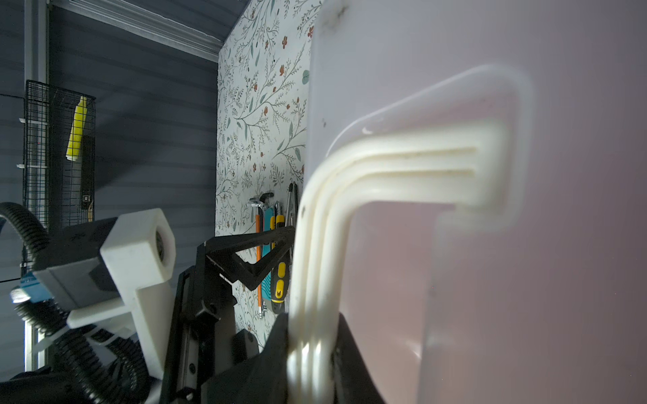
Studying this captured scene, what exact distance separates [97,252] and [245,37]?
1.728 feet

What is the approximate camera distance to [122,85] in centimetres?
58.5

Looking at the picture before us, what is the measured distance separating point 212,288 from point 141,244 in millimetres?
83

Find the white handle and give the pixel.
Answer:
(349, 182)

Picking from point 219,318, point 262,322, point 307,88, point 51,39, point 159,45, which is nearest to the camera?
point 219,318

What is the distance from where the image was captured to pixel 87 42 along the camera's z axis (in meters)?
0.543

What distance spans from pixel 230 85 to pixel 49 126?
386 millimetres

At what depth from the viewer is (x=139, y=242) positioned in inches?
4.26

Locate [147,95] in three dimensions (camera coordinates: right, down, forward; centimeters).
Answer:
(-44.8, -25.9, 61.9)

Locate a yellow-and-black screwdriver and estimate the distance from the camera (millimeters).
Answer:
[279,279], 307 millimeters

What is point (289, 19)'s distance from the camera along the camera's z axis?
0.349 m

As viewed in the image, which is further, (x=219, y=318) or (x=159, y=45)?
(x=159, y=45)

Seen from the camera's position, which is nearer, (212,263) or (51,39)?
(212,263)

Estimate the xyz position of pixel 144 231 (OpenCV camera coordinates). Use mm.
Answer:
(-84, 16, 114)

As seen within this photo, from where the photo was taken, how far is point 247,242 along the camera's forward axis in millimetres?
202

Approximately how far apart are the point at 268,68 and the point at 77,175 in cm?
41.9

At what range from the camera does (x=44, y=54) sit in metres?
0.494

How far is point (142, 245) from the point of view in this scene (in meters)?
0.108

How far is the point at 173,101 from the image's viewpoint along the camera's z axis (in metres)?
0.655
